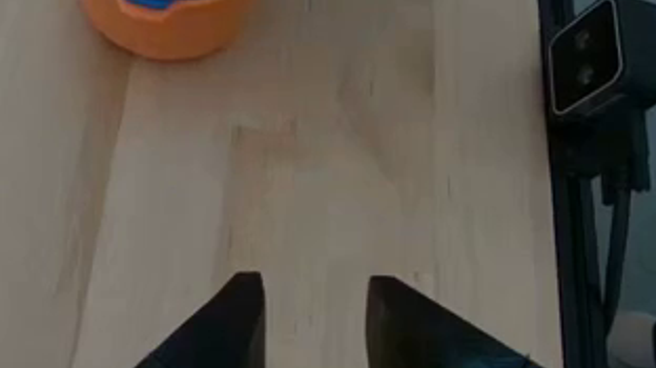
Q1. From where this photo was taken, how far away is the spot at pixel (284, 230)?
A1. 0.282 m

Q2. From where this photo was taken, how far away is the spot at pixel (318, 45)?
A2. 0.320 m

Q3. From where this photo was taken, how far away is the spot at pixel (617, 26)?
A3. 0.299 m

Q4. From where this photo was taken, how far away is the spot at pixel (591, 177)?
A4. 0.321 m

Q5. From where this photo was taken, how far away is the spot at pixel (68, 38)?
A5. 0.286 m

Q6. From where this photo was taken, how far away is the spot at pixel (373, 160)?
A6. 0.306 m

